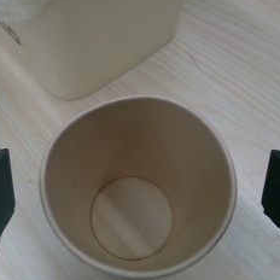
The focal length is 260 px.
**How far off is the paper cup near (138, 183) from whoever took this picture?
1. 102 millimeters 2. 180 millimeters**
2. 180 millimeters

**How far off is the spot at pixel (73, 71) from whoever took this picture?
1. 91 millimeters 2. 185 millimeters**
2. 185 millimeters

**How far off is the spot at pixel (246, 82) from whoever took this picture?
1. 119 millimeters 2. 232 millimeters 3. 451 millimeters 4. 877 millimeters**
2. 232 millimeters

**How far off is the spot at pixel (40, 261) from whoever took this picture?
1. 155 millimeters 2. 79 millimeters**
1. 155 millimeters

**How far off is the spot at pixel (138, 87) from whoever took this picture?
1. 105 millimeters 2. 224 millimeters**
2. 224 millimeters

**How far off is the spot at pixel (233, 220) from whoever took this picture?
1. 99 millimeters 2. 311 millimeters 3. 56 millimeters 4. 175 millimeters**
4. 175 millimeters

